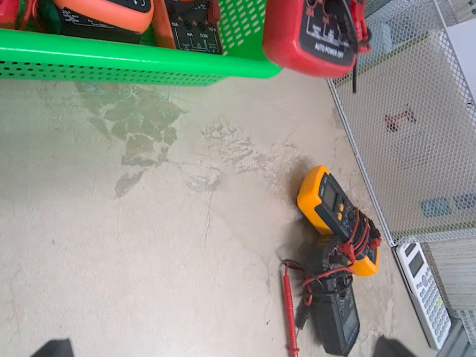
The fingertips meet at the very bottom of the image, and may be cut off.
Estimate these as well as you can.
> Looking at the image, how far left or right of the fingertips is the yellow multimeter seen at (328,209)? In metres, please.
right by 0.126 metres
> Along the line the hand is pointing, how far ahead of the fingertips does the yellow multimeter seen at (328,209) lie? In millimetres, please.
261 millimetres
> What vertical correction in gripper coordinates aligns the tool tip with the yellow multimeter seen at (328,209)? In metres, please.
down by 0.117 metres
